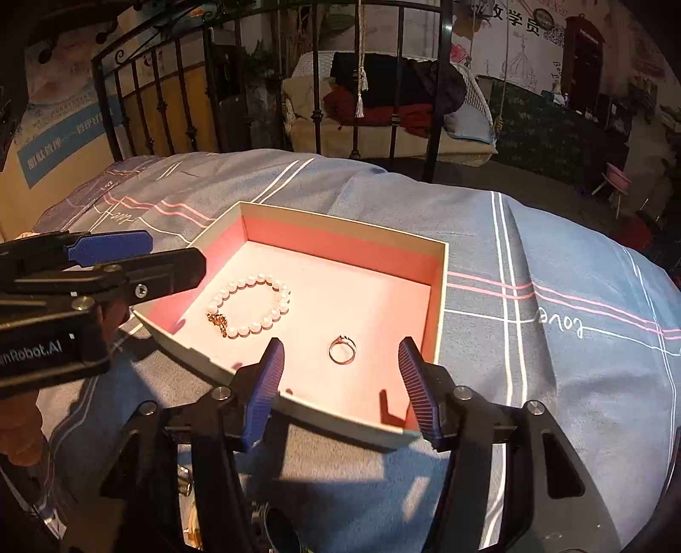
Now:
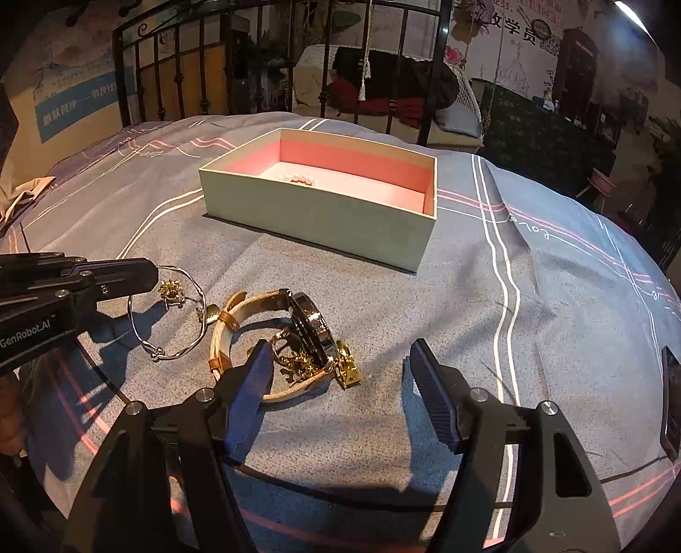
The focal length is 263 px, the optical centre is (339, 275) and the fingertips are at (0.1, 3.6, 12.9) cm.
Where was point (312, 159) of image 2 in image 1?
[286, 241]
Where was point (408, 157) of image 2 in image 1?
[411, 243]
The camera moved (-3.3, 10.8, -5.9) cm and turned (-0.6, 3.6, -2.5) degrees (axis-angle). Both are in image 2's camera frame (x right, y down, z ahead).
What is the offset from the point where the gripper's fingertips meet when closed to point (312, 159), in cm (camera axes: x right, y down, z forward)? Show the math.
In image 1: (286, 241)
Lens distortion: too large to triangulate
Depth ≈ 30.8 cm
Right of the camera ≈ -3.4 cm
Down from the camera ≈ -14.6 cm
From the fingertips = (right, down, depth) − fingertips = (-3.4, -14.6, 30.8) − (0.1, 3.6, 12.9) = (-3.5, -18.2, 17.9) cm
Would closing now pinch that exact spot? no
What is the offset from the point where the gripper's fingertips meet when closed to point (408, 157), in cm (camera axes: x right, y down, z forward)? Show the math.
In image 1: (411, 243)
Lens distortion: too large to triangulate
Depth ≈ 26.8 cm
Right of the camera ≈ 7.9 cm
Down from the camera ≈ -13.3 cm
From the fingertips = (right, down, depth) − fingertips = (7.9, -13.3, 26.8) − (0.1, 3.6, 12.9) = (7.8, -16.9, 13.9) cm
Would closing now pinch that exact spot? no
